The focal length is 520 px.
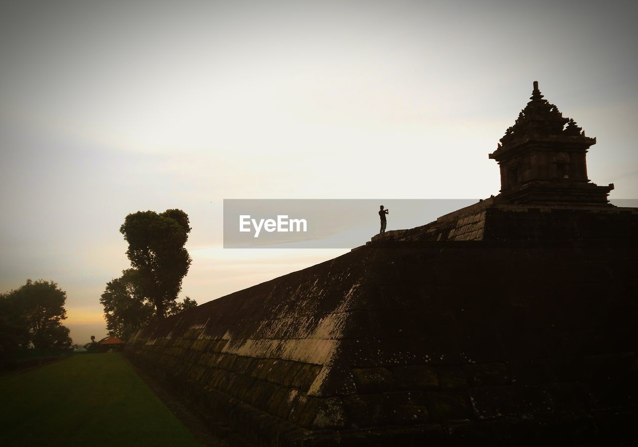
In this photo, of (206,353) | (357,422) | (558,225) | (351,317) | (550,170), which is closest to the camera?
(357,422)

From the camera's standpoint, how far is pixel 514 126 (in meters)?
33.5

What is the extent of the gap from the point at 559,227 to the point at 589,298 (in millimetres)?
8333

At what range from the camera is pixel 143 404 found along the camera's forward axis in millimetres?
11406

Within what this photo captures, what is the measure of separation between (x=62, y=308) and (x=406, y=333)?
230ft

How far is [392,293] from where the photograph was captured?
5805 mm

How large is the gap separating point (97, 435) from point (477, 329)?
6193 millimetres

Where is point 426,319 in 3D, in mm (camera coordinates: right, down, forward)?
(1171, 1044, 5664)

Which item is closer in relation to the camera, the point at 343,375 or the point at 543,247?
the point at 343,375

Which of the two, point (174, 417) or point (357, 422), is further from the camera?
point (174, 417)

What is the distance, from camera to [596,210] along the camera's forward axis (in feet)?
52.7

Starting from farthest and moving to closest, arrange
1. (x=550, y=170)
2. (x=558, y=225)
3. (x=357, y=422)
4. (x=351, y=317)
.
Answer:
(x=550, y=170) → (x=558, y=225) → (x=351, y=317) → (x=357, y=422)

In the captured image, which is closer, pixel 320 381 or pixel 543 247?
pixel 320 381

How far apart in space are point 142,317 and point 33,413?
58.4m

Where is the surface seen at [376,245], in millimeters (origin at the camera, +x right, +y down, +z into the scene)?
(685, 261, 6207)

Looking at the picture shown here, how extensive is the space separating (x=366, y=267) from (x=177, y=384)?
352 inches

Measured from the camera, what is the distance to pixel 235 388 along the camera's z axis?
781 cm

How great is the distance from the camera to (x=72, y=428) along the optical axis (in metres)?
8.92

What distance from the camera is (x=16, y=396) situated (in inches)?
563

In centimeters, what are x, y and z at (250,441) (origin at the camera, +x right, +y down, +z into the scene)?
(-81, 258, 616)

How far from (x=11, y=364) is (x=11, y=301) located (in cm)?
2881

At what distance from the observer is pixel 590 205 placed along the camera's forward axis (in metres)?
30.1

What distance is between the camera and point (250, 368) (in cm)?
772
